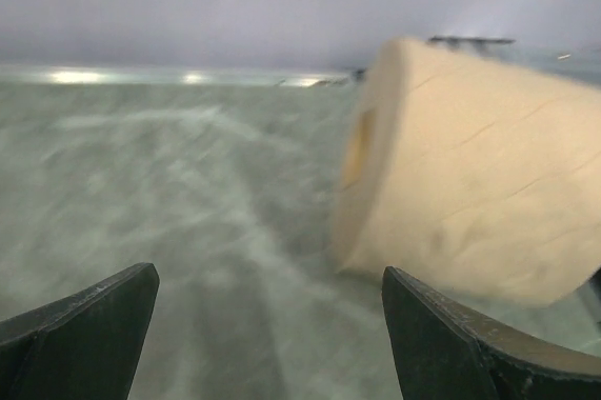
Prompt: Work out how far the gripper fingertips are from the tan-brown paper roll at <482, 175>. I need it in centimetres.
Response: 8.7cm

